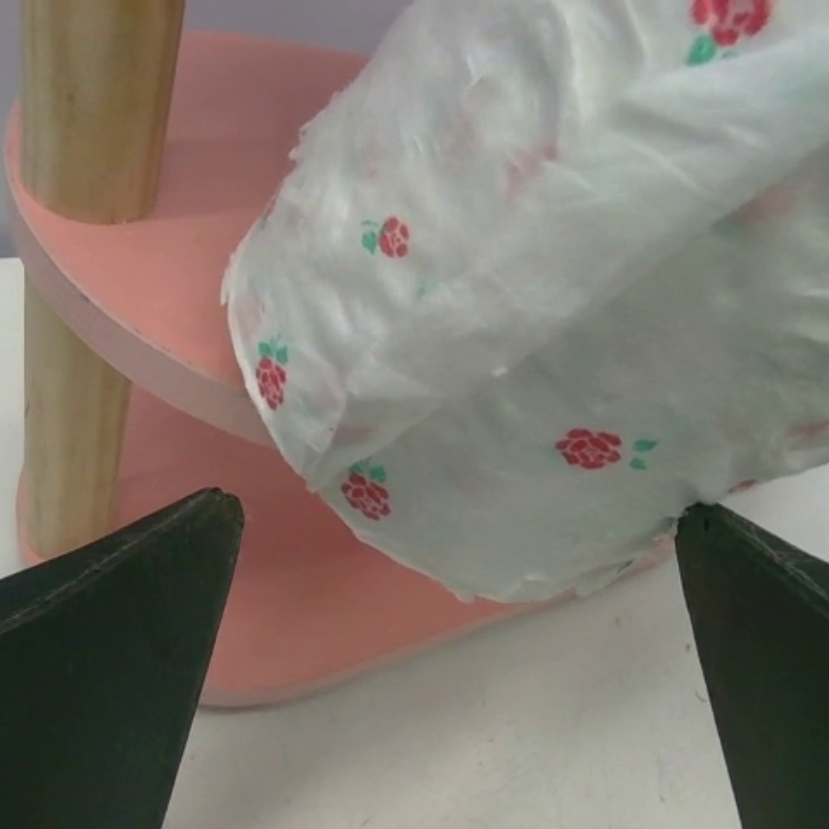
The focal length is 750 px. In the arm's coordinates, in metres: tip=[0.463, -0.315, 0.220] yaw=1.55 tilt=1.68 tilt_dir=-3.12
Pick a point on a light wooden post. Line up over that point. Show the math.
Light wooden post: at (99, 44)
Going straight down, the gripper lands at: (453, 508)
Gap right in the picture: about -0.091 m
Gap up in the picture: about 0.058 m
Picture right, in the arm's axes = (cos(yaw), sin(yaw)) = (cos(1.55), sin(1.55)) = (0.021, 1.000)
Picture up, in the arm's axes = (-sin(yaw), cos(yaw)) = (-1.000, 0.021)
Move = gap right * picture right + gap up * picture up = -0.091 * (0.021, 1.000) + 0.058 * (-1.000, 0.021) = (-0.060, -0.090) m
Target = tip + move = (0.463, -0.315) + (-0.060, -0.090) = (0.403, -0.405) m
Distance to move = sqrt((-0.060)^2 + (-0.090)^2) = 0.108 m
Already lined up (within 0.02 m)? 0.108 >= 0.02, so no
